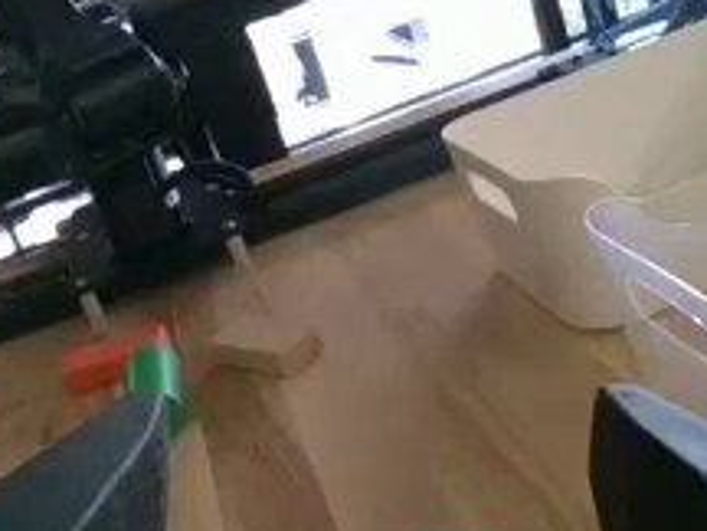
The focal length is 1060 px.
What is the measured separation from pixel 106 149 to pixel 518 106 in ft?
0.895

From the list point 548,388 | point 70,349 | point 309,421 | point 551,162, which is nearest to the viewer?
point 548,388

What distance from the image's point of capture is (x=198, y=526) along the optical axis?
45.2 cm

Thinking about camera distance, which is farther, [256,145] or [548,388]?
[256,145]

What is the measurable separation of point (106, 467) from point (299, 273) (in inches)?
23.49

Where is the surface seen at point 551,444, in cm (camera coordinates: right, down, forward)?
(7.8, 7.1, 43.3)

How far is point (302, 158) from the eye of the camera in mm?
809

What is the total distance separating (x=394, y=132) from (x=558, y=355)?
340 mm

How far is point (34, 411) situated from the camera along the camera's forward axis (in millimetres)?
608

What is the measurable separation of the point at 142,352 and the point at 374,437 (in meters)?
0.180

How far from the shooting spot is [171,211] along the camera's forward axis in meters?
0.739

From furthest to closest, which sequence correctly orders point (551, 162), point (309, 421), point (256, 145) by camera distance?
point (256, 145) > point (551, 162) > point (309, 421)

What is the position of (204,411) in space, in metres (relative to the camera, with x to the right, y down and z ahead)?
(-0.077, 0.075, 0.544)

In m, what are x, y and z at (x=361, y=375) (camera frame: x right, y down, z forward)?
(0.003, 0.054, 0.531)

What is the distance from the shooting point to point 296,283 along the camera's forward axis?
0.665 meters

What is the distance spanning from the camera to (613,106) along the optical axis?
60.7 cm

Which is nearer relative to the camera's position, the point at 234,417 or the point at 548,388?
the point at 548,388

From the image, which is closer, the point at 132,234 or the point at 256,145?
the point at 132,234

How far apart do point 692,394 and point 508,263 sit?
17.5cm

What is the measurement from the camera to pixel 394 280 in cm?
62.6

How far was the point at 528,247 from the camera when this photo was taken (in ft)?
1.665

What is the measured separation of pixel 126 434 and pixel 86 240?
0.698 meters

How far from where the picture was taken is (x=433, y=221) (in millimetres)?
693
